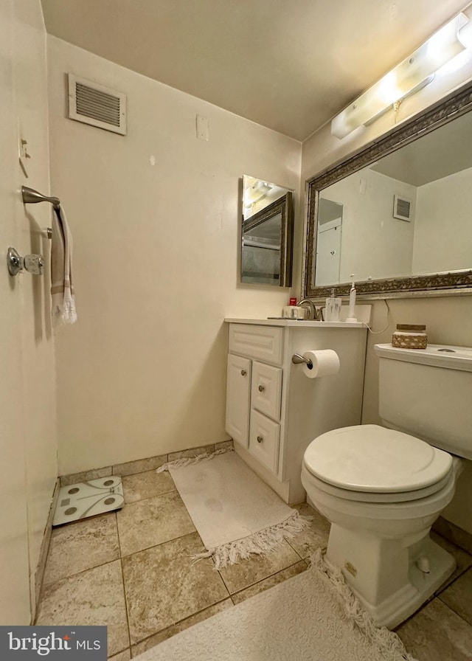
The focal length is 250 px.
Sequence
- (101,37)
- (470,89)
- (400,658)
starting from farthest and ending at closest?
(101,37), (470,89), (400,658)

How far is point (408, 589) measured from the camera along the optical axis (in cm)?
80

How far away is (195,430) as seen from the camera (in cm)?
157

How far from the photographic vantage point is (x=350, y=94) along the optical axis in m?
1.37

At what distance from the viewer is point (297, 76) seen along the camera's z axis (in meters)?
1.28

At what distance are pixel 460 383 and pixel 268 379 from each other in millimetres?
691

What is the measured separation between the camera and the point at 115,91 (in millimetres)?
1255

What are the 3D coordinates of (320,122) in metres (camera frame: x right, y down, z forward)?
(0.52, -1.29, 1.58)

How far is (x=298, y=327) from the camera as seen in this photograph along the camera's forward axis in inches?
43.7

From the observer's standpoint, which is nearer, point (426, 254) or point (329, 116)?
point (426, 254)

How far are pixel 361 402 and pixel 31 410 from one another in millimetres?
1417

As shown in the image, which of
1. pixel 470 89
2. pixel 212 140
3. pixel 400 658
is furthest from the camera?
pixel 212 140

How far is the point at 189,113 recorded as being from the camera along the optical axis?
1428mm

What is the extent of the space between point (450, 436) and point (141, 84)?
2078mm

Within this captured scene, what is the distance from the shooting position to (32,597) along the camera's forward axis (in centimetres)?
67

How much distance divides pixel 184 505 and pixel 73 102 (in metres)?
1.93

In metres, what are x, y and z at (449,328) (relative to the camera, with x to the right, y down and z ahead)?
(0.88, -0.01, 1.05)

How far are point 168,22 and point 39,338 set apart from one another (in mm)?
1390

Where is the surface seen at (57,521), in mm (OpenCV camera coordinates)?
(-738, 790, 1052)

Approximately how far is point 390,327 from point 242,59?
4.84 ft

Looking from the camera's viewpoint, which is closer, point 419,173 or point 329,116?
point 419,173

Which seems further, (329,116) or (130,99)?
(329,116)

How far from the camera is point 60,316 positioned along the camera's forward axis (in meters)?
1.01
